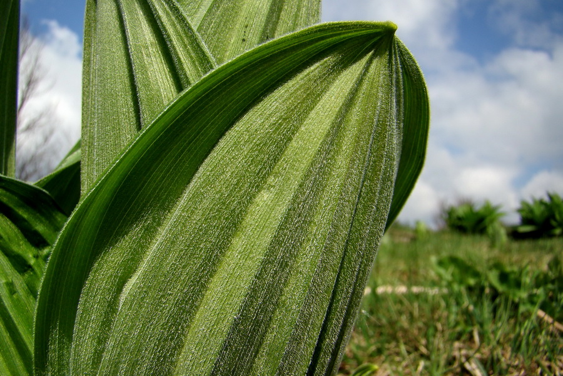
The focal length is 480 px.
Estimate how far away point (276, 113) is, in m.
0.348
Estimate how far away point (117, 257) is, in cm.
33.8
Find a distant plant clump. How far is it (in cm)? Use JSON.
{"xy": [475, 219], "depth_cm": 320.4}
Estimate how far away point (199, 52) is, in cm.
37.1
